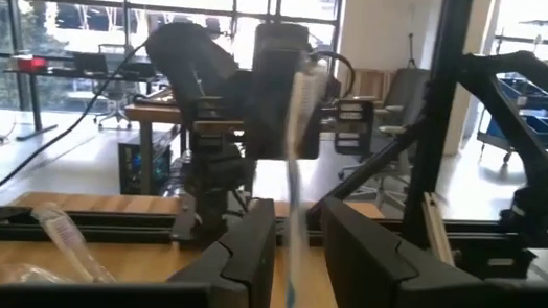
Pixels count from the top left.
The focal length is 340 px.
Input: Give me the range from the camera to the surface at (166, 70). Round it.
Output: About 0.6 metres
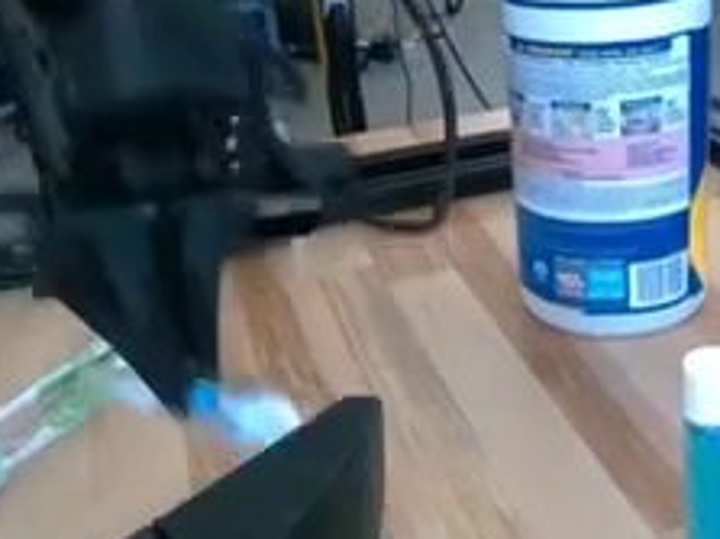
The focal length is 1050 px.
Input: Give me the range from the camera to the surface at (334, 443). Round it.
Output: About 0.1 metres
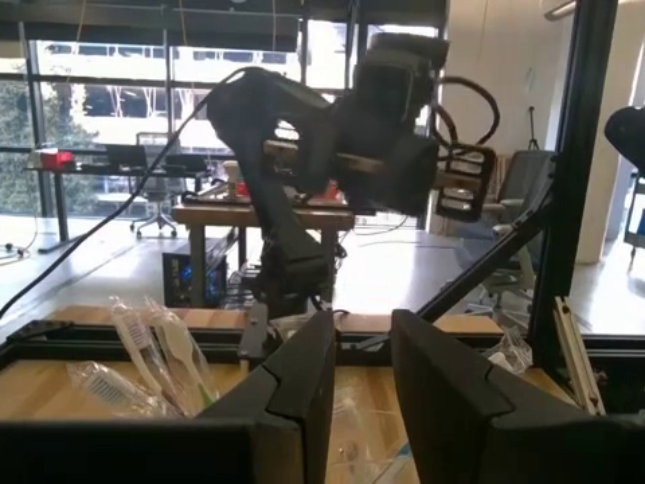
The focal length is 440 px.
Input: Give me the range from the camera to the surface at (526, 63). Round it.
Output: About 3.8 metres
